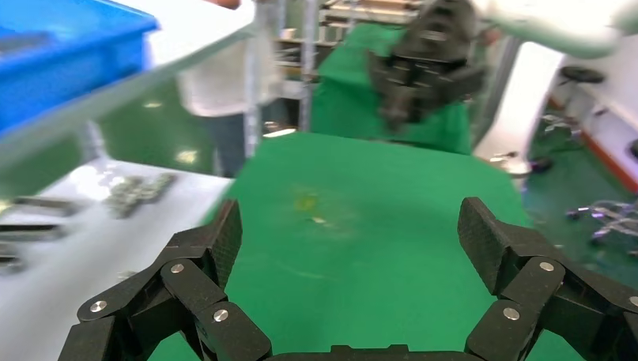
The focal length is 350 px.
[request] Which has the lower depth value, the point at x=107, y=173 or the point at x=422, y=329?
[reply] The point at x=422, y=329 is closer.
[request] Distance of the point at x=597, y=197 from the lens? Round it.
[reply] That's 2.2 m.
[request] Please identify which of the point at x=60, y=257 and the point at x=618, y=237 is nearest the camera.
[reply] The point at x=60, y=257 is closest.
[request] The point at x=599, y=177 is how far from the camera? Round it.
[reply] Roughly 2.4 m.
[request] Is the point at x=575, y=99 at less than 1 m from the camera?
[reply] No.
